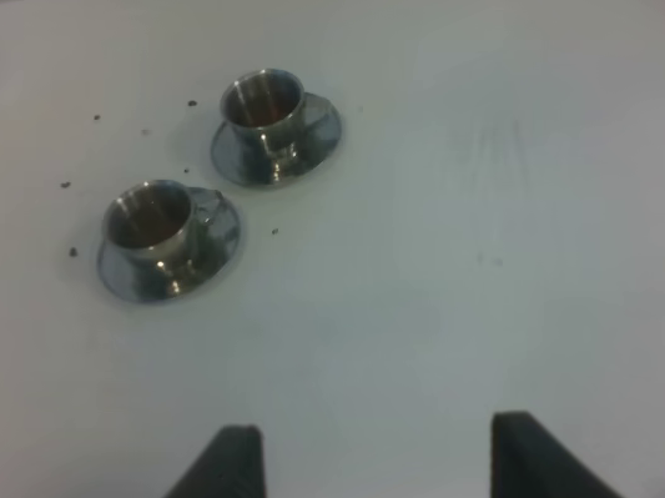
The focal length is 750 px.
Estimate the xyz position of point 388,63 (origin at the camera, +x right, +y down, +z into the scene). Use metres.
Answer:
(0.045, -0.149, 0.606)

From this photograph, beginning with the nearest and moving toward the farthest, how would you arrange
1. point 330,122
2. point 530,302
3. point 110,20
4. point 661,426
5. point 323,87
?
point 661,426
point 530,302
point 330,122
point 323,87
point 110,20

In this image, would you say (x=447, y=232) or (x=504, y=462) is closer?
(x=504, y=462)

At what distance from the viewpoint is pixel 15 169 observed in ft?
1.997

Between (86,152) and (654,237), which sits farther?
(86,152)

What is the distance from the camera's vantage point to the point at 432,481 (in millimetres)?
376

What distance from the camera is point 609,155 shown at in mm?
496

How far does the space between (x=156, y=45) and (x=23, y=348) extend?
321 millimetres

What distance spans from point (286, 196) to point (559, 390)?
23.2cm

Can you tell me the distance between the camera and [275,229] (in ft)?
1.680

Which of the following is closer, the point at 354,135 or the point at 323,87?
the point at 354,135

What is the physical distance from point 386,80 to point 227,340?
0.254m

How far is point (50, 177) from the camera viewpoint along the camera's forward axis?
593 mm

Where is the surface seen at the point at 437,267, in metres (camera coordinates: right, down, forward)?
(0.065, 0.012, 0.463)

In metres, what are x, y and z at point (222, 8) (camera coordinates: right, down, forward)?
(-0.102, -0.223, 0.707)

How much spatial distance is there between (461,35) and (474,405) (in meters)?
0.332

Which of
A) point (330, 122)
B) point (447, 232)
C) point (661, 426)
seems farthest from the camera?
point (330, 122)

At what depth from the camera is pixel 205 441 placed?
16.37 inches

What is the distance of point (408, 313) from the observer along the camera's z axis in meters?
0.445

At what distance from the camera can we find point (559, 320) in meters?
0.423

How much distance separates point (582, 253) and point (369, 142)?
0.176 m

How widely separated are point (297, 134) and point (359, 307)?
143 mm

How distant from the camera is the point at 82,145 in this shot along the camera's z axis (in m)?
0.613
